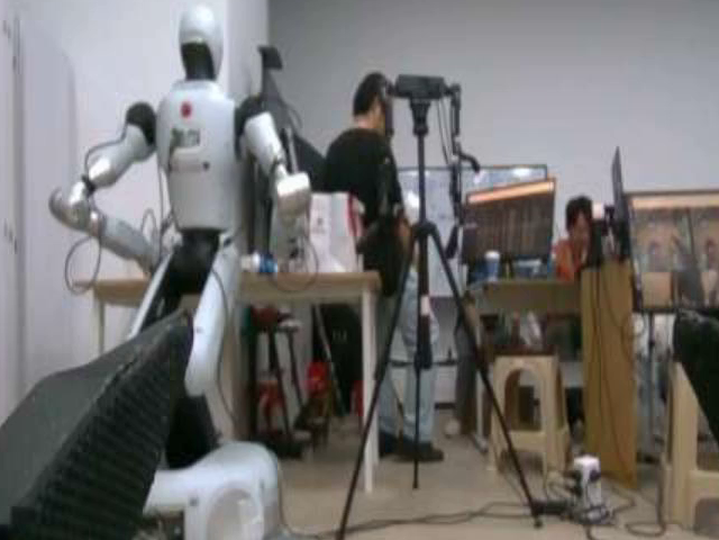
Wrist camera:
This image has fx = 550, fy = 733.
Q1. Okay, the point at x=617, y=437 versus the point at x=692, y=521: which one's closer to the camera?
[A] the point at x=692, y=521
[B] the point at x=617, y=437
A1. A

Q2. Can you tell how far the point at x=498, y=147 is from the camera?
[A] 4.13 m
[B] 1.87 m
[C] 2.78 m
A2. A

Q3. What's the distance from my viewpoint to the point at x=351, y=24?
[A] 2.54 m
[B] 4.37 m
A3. B

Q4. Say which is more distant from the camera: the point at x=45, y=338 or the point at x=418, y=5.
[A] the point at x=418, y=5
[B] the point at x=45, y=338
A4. A

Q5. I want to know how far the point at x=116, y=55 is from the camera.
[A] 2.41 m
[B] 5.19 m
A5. A

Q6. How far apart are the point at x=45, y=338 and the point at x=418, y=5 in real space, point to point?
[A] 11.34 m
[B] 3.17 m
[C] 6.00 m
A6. B

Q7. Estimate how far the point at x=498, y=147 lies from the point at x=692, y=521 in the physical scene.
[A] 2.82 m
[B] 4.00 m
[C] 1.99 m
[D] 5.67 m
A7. A

